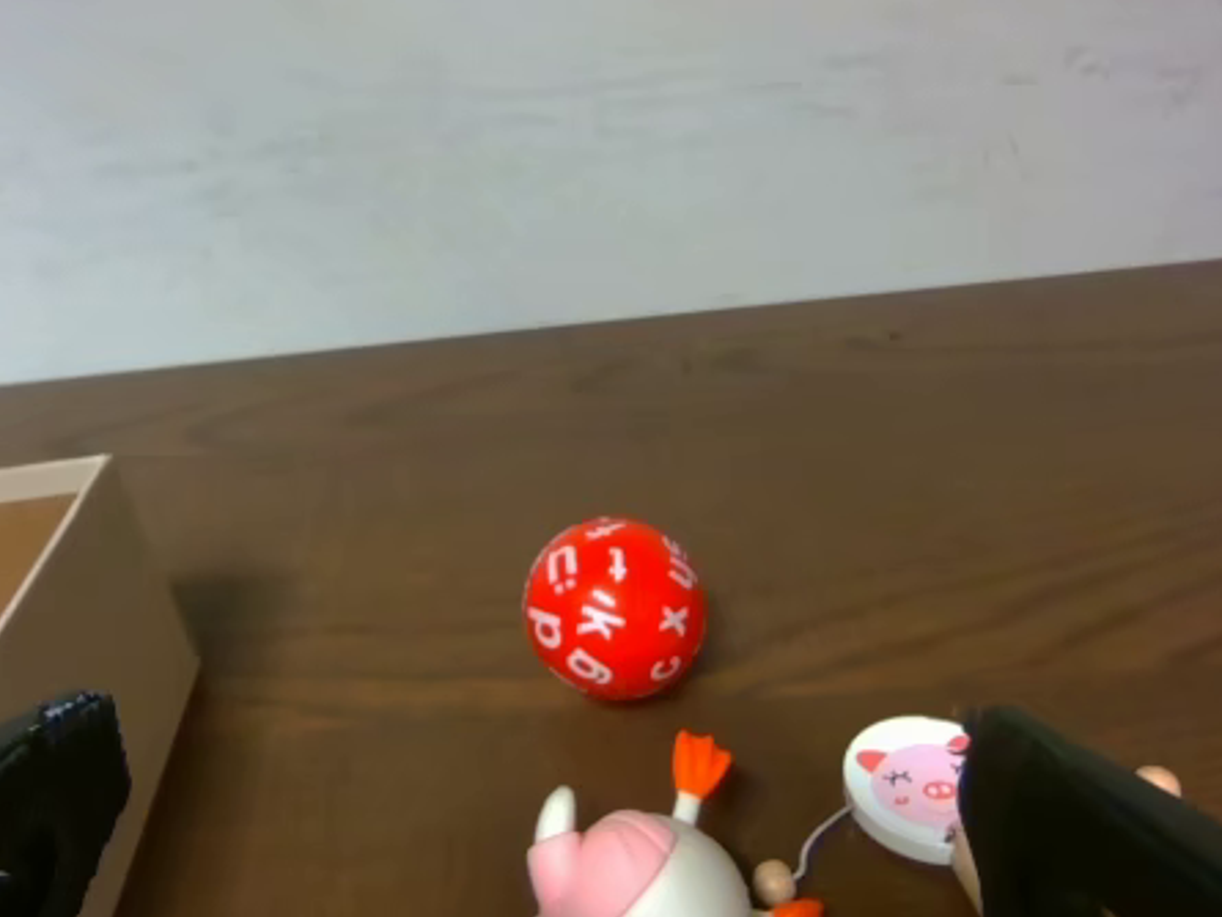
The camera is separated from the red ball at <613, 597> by 11.2 inches.
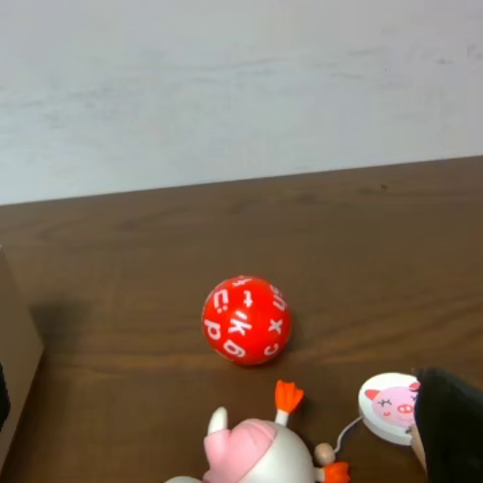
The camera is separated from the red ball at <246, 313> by 11.2 inches.
